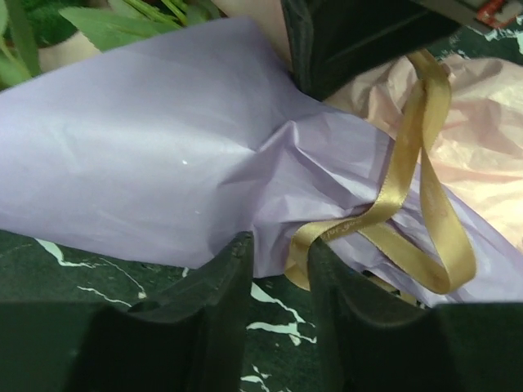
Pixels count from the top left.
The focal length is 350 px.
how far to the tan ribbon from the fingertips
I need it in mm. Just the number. 65
